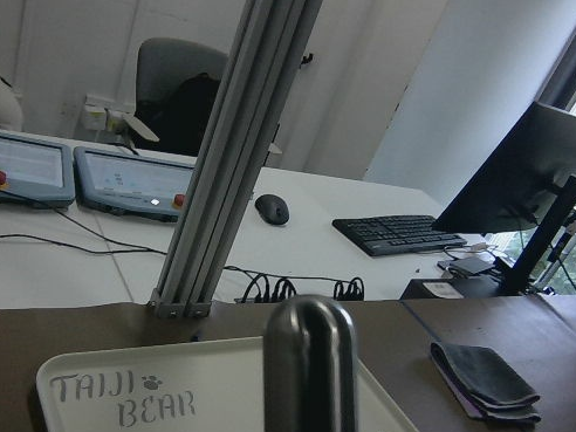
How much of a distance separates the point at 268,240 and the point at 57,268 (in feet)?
1.489

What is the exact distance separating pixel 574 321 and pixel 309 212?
62.1 centimetres

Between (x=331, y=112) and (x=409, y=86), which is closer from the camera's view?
(x=409, y=86)

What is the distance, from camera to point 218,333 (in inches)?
24.88

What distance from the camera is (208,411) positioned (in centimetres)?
52.7

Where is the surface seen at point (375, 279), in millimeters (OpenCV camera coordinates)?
(185, 134, 1155)

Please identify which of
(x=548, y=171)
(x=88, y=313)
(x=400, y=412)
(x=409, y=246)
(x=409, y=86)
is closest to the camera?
(x=88, y=313)

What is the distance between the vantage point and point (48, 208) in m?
0.920

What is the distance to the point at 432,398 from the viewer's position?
692 millimetres

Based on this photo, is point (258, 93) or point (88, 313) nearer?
point (258, 93)

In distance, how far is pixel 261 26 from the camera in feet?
1.620

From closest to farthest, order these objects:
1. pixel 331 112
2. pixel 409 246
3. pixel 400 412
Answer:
1. pixel 400 412
2. pixel 409 246
3. pixel 331 112

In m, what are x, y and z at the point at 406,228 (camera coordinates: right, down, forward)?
(0.316, 0.035, 1.461)

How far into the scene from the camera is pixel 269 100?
53.6 centimetres

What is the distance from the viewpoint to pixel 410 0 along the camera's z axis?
2396mm

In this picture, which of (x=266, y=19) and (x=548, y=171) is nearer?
(x=266, y=19)

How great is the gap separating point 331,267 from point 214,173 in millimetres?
620

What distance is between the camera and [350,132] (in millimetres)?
2640

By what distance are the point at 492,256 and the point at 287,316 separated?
145.6cm

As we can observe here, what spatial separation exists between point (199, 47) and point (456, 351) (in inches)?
60.82

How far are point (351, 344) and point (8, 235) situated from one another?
0.821 metres

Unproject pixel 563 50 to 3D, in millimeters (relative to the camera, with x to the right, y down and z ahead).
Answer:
(1404, -840, 2858)

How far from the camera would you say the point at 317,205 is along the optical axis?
1413 millimetres
